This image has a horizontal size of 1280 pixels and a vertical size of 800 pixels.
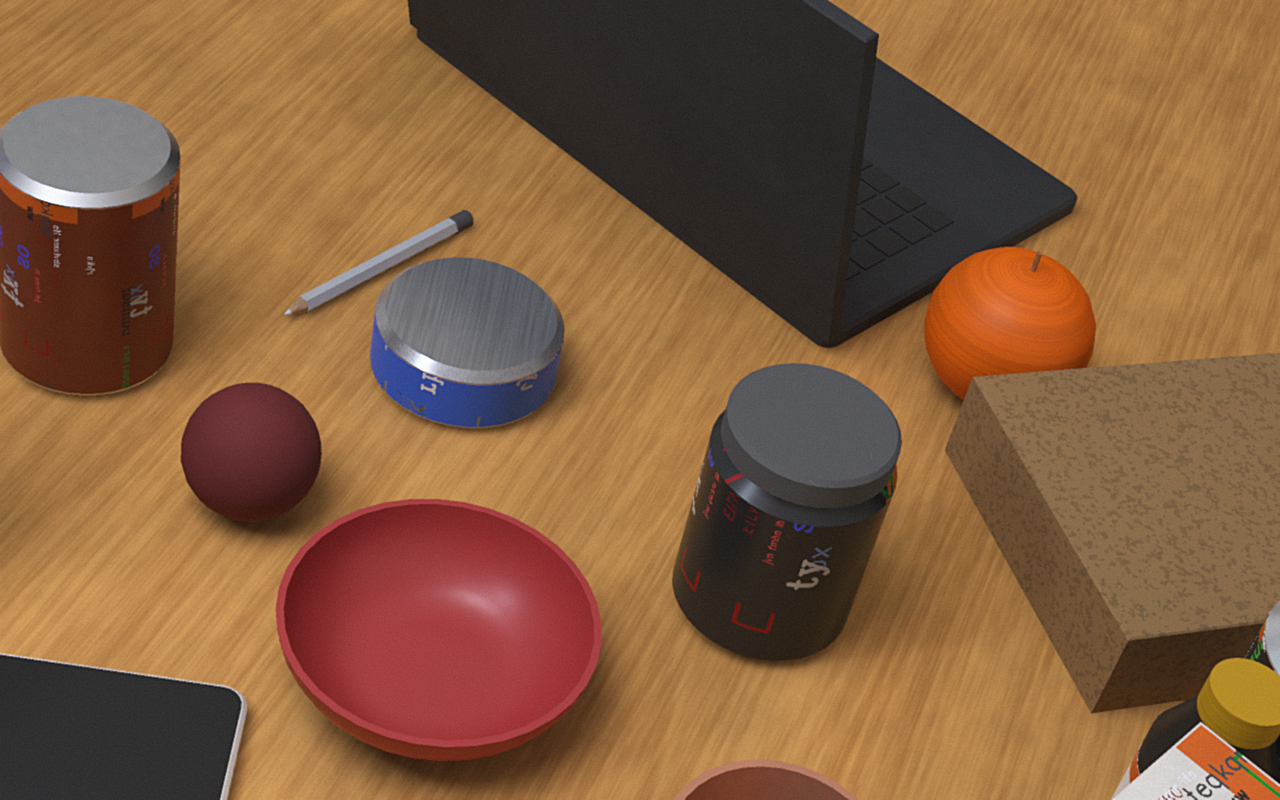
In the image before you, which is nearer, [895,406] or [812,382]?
[812,382]

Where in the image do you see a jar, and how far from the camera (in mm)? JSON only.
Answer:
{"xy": [786, 511], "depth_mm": 802}

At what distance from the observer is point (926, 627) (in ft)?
2.928

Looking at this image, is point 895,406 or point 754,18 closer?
point 754,18

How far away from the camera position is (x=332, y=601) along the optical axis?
827 millimetres

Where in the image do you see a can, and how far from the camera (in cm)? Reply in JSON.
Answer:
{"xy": [87, 244], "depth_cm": 84.3}

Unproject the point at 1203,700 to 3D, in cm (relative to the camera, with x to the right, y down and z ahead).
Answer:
(19.6, 10.5, 73.2)

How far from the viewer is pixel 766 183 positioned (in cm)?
97.0

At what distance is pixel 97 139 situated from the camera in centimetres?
85.7

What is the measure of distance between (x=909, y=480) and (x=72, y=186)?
0.389m

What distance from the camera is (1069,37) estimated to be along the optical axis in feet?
4.193

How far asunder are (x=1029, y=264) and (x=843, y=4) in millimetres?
341

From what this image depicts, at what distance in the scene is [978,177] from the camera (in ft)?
3.699

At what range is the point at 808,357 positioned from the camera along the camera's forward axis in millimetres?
1010

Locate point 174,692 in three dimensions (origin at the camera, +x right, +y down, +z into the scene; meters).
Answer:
(-0.174, 0.110, 0.787)

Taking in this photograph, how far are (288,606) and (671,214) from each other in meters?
0.338

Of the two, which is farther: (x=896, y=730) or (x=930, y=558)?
(x=930, y=558)

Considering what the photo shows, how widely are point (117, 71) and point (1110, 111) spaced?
0.562 metres

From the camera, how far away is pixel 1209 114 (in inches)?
48.87
